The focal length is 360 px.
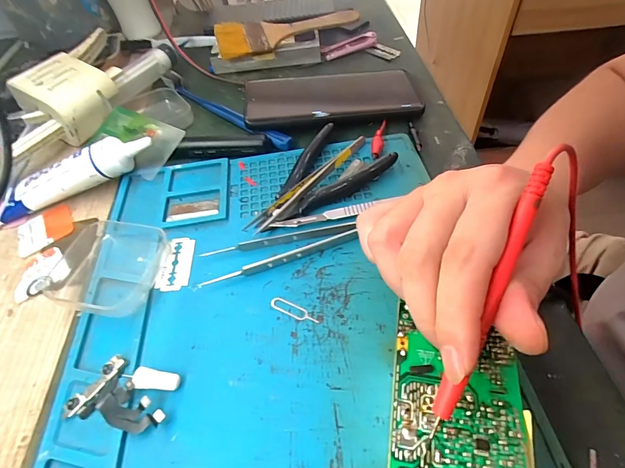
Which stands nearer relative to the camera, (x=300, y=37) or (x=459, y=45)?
(x=300, y=37)

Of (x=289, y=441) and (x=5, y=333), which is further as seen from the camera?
(x=5, y=333)

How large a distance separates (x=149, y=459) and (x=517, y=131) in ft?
3.512

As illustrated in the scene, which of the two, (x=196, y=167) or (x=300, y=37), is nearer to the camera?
(x=196, y=167)

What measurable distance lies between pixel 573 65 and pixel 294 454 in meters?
1.488

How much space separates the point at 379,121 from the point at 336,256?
15.2 centimetres

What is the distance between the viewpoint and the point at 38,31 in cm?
42.6

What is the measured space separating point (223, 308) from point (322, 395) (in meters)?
0.082

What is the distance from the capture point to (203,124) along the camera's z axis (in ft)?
1.162

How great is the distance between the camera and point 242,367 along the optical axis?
20.5cm

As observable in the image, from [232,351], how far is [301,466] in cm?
7.1

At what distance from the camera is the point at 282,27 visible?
400 mm

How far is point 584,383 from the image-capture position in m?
0.179

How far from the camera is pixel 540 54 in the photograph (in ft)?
4.148

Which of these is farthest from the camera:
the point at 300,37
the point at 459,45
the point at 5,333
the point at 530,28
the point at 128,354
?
the point at 459,45

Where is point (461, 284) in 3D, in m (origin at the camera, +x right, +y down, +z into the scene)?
(0.059, 0.020, 0.139)

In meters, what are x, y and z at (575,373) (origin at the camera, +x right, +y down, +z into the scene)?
(0.137, 0.073, 0.182)

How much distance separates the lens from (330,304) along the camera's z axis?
0.728 feet

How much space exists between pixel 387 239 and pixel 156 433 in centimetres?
15.2

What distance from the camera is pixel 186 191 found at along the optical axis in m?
0.292

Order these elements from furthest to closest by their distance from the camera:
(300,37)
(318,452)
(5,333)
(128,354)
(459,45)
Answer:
(459,45) > (300,37) > (5,333) > (128,354) > (318,452)

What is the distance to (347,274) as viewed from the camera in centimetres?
23.3

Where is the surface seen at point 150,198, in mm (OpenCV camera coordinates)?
(-131, -30, 295)
